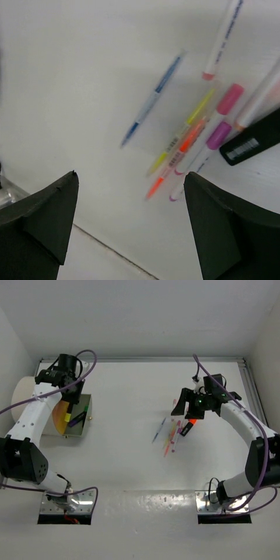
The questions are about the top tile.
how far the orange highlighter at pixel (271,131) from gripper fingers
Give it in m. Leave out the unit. 0.138
